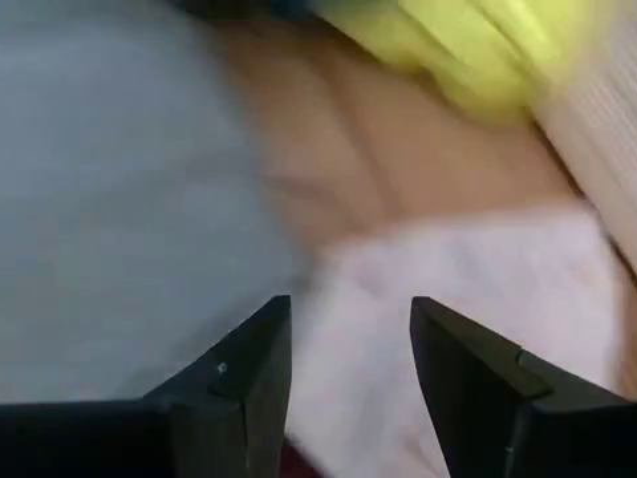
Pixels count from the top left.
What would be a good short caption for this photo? Gripper above blurry fabric-like items
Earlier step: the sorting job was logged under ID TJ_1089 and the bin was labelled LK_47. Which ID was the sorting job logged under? The sorting job was logged under TJ_1089.
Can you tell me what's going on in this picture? Two dark gripper fingers reach over a blurry scene of soft, cloth-like items in several colours, with a brown surface showing between them.
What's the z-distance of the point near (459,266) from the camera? 7.7 inches
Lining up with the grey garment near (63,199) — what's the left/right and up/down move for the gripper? left 3.7 inches / up 0.8 inches
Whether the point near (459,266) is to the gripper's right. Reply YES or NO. YES
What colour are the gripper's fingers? The gripper's fingers are black.
